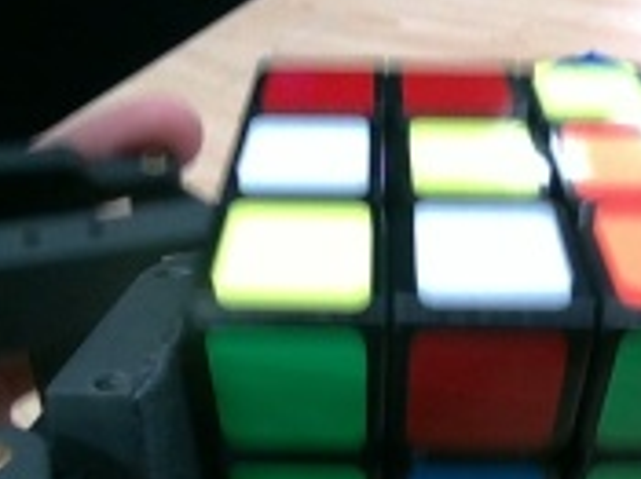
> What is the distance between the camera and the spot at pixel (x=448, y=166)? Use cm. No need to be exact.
8
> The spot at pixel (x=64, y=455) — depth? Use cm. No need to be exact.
6
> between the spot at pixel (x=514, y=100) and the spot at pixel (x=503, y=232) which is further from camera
spot at pixel (x=514, y=100)
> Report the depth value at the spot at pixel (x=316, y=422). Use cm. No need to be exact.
7
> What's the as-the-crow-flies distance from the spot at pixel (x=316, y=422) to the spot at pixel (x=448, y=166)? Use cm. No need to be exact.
3
